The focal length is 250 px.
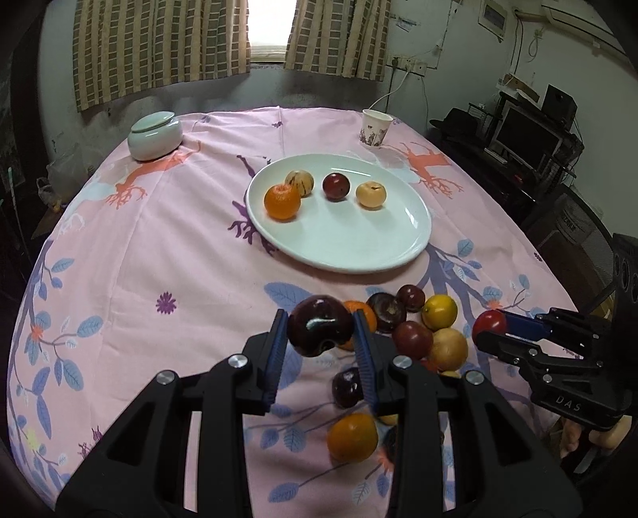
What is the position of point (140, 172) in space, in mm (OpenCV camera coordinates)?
(-366, -165, 385)

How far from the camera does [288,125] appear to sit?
0.56m

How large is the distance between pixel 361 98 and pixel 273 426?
1.36m

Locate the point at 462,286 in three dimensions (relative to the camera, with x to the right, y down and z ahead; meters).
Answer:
(0.188, 0.044, 0.280)

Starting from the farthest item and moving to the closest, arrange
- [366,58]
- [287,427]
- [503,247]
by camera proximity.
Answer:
[366,58] → [503,247] → [287,427]

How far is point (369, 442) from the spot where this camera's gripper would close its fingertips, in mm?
109

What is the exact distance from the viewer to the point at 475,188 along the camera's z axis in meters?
0.46

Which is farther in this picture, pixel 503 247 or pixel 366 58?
pixel 366 58

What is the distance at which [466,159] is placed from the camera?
1.01 m

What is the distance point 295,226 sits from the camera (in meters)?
0.31

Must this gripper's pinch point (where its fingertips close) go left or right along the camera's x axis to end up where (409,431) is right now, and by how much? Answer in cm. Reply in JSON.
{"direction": "right", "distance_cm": 2.2}

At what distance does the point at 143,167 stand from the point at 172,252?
0.29 m

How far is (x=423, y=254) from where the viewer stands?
30.8 centimetres

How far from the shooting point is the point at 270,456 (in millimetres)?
140

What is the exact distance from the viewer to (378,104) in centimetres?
111.3

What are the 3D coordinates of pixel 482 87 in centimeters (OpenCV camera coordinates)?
(103.7, -105.2, 102.0)

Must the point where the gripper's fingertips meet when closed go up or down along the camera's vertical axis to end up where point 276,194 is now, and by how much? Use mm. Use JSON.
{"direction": "up", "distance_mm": 107}

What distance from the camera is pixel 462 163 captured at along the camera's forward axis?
3.475 ft

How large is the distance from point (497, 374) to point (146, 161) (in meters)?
0.71

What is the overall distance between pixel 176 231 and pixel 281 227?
0.15 metres

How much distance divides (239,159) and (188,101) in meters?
0.87

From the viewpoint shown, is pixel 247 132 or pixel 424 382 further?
pixel 247 132

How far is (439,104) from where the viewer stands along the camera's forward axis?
3.781 ft

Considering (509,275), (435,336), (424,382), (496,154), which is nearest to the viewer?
(424,382)

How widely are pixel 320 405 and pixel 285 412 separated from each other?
1.17 inches

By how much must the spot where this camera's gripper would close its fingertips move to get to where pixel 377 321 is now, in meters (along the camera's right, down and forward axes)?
(0.056, 0.031, 0.094)
